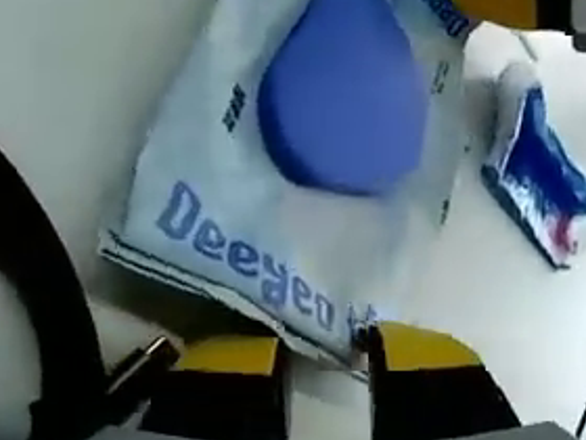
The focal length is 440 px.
Which has the larger depth value, the white Deeyeo bag at (210,154) or the small blue packet at (545,183)?
small blue packet

Check whether the distance from the camera to the spot at (574,244) is below 50 cm. (Y/N)
Y

The spot at (582,193) and the spot at (298,51): which of them is farther from the lens?
spot at (582,193)

Compute the depth of the spot at (317,223) in camera coordinates. Give it in centimetres.
13.8

is the camera less than 8 cm away from the spot at (147,5)
(Y/N)
N

Along the viewing direction, how far away is the spot at (120,53) in centimetres?
11.4

Find the distance between the spot at (132,233) and the camera. Give it in centimetres.
10.2

